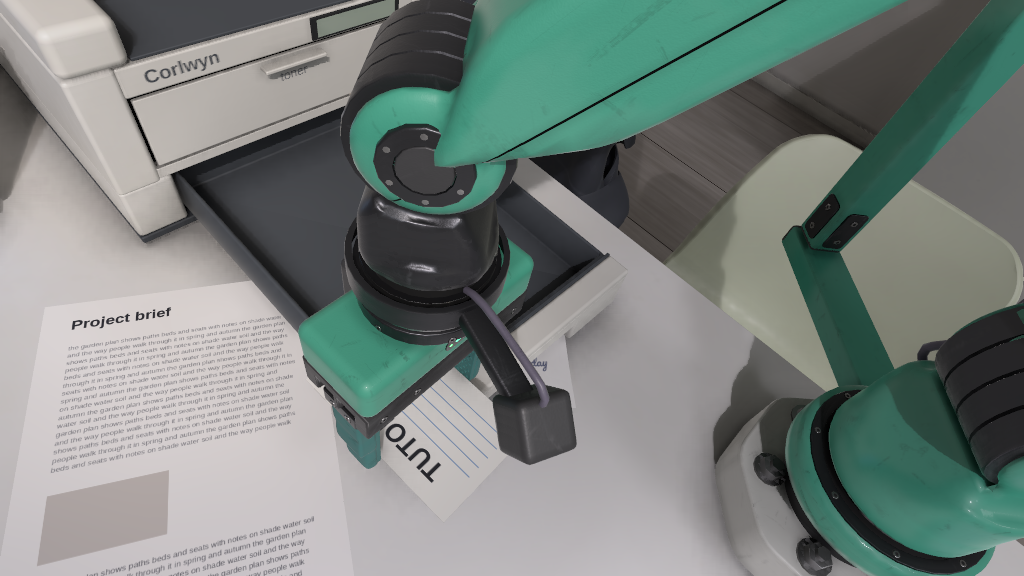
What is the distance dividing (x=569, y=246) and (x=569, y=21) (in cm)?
42.7

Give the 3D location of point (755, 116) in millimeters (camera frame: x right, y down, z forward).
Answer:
(952, -671, 2204)

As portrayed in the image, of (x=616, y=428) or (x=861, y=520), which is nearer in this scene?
(x=861, y=520)

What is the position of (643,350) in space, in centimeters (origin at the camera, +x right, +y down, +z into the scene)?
(12.6, 6.0, 54.1)

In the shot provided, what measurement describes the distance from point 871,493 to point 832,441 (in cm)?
4.1

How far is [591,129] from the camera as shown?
0.15 metres

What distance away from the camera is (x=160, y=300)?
48.6 centimetres

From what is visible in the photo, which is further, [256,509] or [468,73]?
[256,509]

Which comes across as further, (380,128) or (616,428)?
(616,428)

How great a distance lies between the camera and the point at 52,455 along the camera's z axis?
40.0cm

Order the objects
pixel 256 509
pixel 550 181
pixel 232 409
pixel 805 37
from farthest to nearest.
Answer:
pixel 550 181 → pixel 232 409 → pixel 256 509 → pixel 805 37

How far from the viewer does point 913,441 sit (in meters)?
0.34

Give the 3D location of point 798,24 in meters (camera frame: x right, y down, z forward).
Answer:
(0.062, -0.057, 0.122)

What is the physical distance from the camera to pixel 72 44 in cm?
37.2

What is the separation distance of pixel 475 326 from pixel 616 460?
0.29 metres

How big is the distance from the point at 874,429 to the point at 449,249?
0.32 m

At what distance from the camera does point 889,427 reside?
355mm

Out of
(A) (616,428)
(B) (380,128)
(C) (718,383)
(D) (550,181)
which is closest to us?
(B) (380,128)

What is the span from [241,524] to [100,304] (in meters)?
0.23

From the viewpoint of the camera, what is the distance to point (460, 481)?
0.34m

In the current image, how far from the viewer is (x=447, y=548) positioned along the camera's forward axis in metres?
0.41

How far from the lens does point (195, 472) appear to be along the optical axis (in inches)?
16.12

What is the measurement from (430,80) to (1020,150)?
1.86 metres
